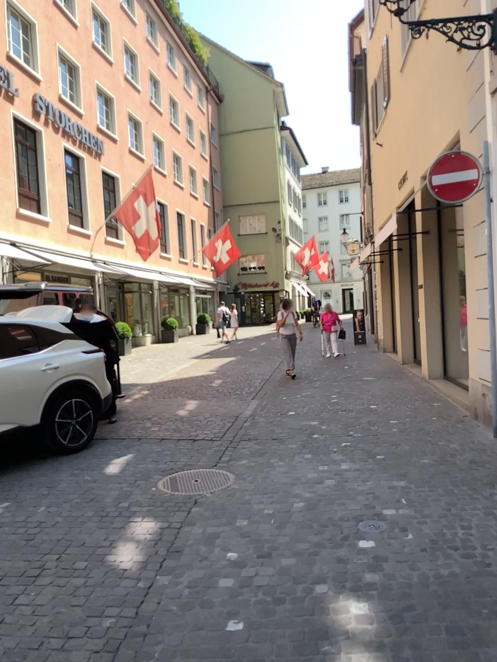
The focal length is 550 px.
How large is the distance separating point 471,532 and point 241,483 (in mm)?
1987

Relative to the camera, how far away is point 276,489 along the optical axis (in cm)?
463

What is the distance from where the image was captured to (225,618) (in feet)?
9.10

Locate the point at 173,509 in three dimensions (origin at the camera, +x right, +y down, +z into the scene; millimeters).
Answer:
(-598, 1419, 4301)

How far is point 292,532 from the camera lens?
374 centimetres

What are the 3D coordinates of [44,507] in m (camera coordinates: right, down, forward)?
(-1.68, 1.45, 4.47)

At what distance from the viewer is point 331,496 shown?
4352 millimetres

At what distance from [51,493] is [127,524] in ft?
3.58

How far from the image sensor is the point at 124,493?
467 cm

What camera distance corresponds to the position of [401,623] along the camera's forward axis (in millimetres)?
2607

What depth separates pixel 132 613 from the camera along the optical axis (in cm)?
288

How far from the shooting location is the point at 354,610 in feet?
8.98

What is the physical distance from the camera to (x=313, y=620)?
2.68m

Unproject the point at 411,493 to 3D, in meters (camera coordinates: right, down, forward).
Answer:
(1.26, 1.29, 4.27)
